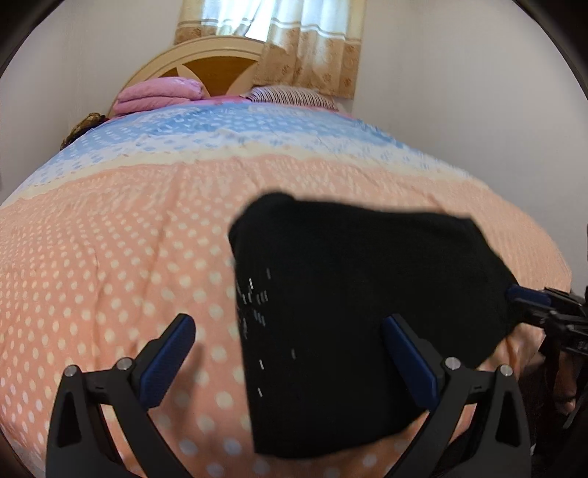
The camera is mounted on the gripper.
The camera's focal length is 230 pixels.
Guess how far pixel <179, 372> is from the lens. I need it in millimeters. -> The distance from the camera to pixel <179, 372> is 111 millimeters.
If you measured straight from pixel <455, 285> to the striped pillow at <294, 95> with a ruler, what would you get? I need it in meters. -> As the crow flies, pixel <455, 285> to the striped pillow at <294, 95> is 1.565 meters.
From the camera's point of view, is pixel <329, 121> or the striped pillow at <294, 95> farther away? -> Depth comparison of the striped pillow at <294, 95> and pixel <329, 121>: the farther is the striped pillow at <294, 95>.
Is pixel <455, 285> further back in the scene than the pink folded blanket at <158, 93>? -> no
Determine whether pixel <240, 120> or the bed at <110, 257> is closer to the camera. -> Pixel <240, 120> and the bed at <110, 257> differ in depth, and the closer of them is the bed at <110, 257>.
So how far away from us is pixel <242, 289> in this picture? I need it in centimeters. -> Pixel <242, 289> is at a depth of 12.5 centimeters.
